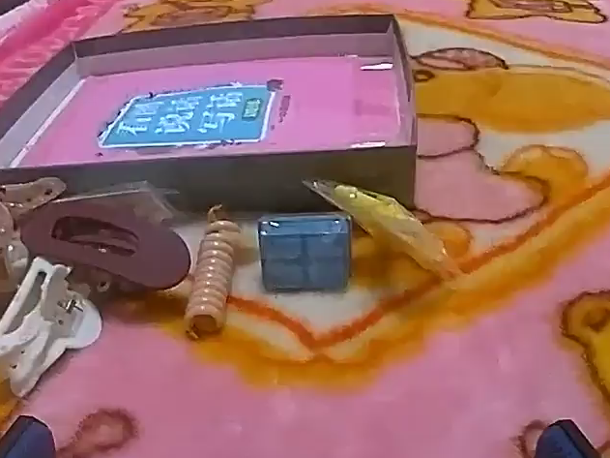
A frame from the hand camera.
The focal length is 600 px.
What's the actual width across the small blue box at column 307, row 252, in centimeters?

Something like 4.2 centimeters.

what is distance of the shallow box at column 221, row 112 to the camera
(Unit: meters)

That's 0.429 meters.

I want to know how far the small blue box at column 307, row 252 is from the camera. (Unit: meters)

Approximately 0.277 meters.

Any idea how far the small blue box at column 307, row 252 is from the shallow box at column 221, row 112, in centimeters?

I'd say 19.5 centimeters.

